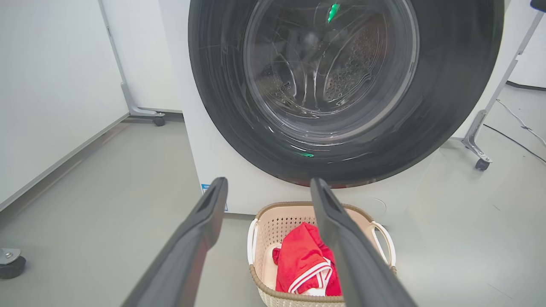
Operator: Tell me whether the spot at (x=415, y=202) is closer to the camera than the spot at (x=268, y=203). Write 1 for yes and 0 for no.
Robot: 0
Operator: Tell me whether the spot at (x=153, y=90) is closer to the camera than the spot at (x=376, y=157). Write 1 for yes and 0 for no.
Robot: 0
Operator: Tell me whether the spot at (x=162, y=195) is closer to the camera than the spot at (x=266, y=65). Write 1 for yes and 0 for no.
Robot: 0
Operator: The spot at (x=418, y=172) is how far from the camera?
Robot: Roughly 47.9cm
Operator: If you stretched a string from the spot at (x=376, y=157) straight to the spot at (x=266, y=65), how long would it be?
Robot: Roughly 28.6cm
